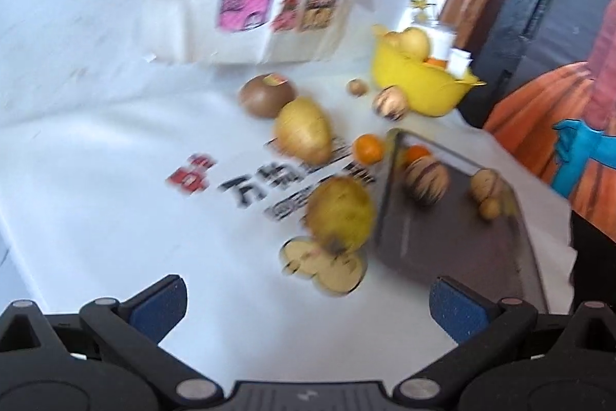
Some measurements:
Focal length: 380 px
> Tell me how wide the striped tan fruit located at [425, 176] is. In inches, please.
Best guess: 2.0 inches.
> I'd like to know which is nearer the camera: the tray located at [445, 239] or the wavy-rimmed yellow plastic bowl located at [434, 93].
It looks like the tray is nearer.
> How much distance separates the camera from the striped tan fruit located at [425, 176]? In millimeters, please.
About 392 millimeters from the camera.
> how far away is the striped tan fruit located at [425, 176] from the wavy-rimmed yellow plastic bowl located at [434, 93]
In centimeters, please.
My estimate is 26.2 centimeters.
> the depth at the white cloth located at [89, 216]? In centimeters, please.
Estimated at 22.9 centimeters.
